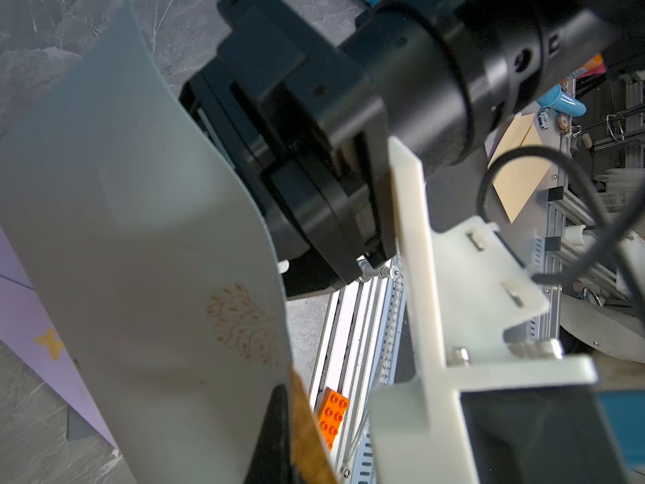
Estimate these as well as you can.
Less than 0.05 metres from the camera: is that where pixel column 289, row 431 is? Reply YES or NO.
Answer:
NO
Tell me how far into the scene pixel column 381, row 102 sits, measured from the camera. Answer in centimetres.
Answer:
7.1 centimetres
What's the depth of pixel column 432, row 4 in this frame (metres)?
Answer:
0.089 metres
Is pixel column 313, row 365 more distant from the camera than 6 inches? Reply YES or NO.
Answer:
YES
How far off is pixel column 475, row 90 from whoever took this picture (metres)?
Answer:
0.095 metres
